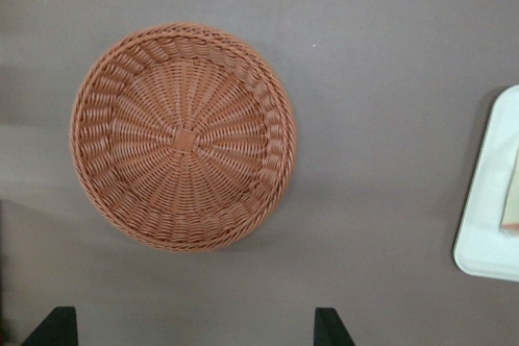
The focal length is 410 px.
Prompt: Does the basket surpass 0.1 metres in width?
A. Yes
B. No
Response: A. Yes

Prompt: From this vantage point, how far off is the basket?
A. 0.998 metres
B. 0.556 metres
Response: B. 0.556 metres

